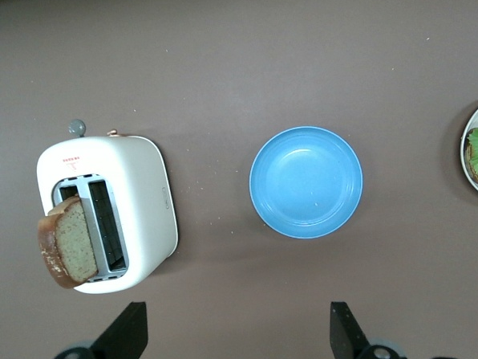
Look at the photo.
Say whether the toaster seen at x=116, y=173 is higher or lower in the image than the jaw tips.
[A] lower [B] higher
[B]
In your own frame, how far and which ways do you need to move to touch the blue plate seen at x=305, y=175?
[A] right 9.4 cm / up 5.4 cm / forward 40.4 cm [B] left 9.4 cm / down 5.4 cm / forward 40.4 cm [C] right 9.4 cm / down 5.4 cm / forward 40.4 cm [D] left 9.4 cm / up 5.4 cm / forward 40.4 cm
[A]
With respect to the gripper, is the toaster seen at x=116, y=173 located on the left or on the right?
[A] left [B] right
[A]
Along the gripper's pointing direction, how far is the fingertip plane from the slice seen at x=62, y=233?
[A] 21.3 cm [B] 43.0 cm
[A]
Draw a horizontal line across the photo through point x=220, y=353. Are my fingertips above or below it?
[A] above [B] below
[A]
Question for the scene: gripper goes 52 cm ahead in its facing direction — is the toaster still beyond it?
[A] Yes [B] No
[B]
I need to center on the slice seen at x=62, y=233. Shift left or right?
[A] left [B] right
[A]
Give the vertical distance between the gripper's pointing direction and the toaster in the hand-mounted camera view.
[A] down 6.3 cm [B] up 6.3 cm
[B]
